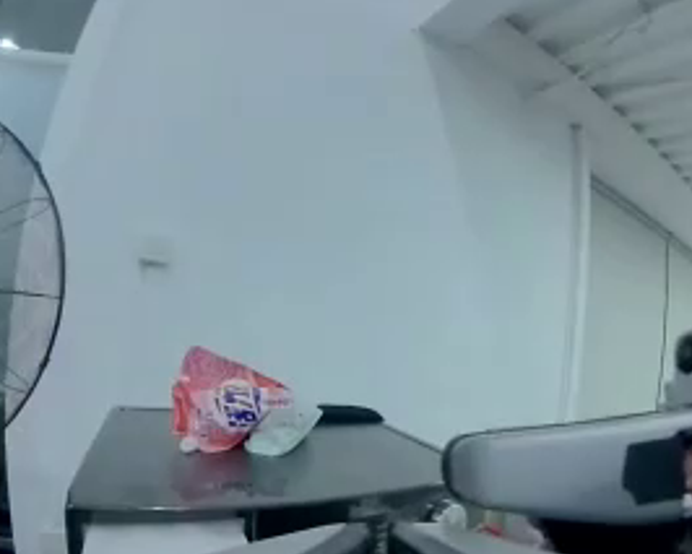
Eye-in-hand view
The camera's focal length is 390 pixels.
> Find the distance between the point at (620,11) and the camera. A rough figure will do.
144 centimetres.
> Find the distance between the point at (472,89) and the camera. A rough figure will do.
169 centimetres.
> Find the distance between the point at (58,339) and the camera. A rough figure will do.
96 centimetres.
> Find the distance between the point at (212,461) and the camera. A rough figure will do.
53 centimetres.
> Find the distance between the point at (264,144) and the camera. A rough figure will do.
126 centimetres.
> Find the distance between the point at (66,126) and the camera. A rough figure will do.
101 centimetres.
